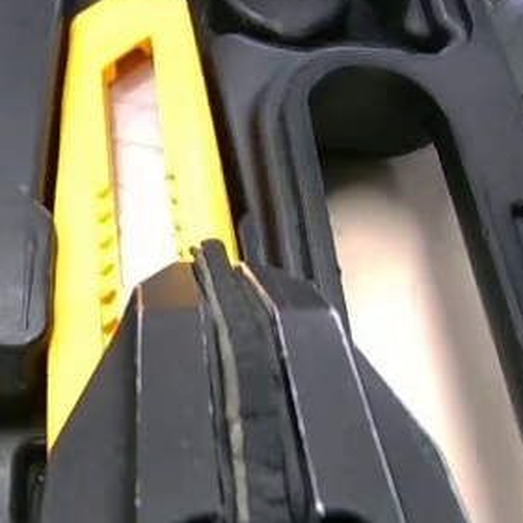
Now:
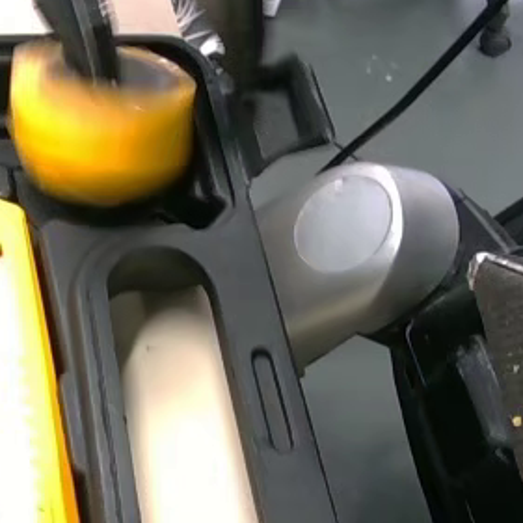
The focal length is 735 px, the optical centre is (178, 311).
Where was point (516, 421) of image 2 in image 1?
on the gripper
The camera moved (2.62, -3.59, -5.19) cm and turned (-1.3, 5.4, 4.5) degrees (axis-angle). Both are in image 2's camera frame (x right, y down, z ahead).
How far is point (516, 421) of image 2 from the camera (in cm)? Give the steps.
Match in image 1: it moves with the camera, so can't triangulate
Depth ≈ 9.2 cm
